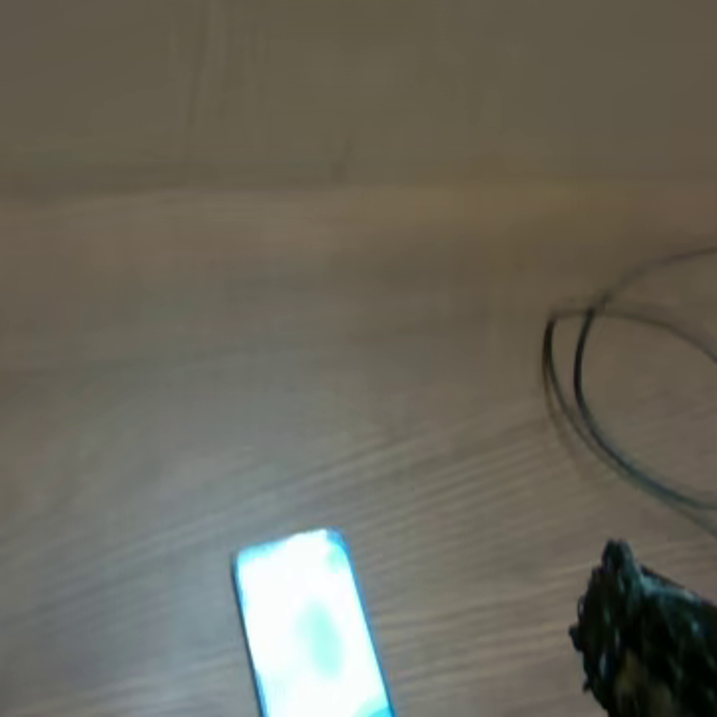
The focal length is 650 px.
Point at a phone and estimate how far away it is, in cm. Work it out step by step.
Position in the image: (311, 646)
Opposite edges: (250, 650), (366, 619)
Size in pixels = √((366 − 250)² + (650 − 619)²) = 120 px
Physical size ≈ 7.4 cm
Depth = focal length × physical size / size in pixels = 650 × 7.4 / 120 = 40.1 cm
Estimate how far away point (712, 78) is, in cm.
62.2
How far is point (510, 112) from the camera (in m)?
0.594
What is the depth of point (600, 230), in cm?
65.6
